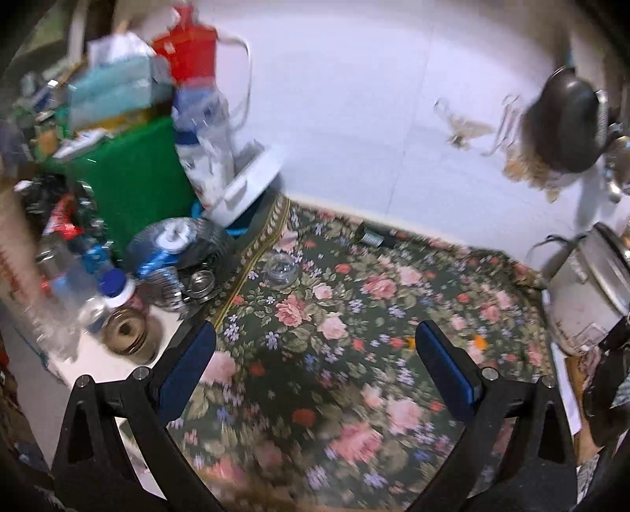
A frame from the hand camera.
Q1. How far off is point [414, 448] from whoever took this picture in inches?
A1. 8.6 inches

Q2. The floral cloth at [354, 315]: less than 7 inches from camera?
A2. no

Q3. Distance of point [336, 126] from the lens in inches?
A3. 16.2 inches

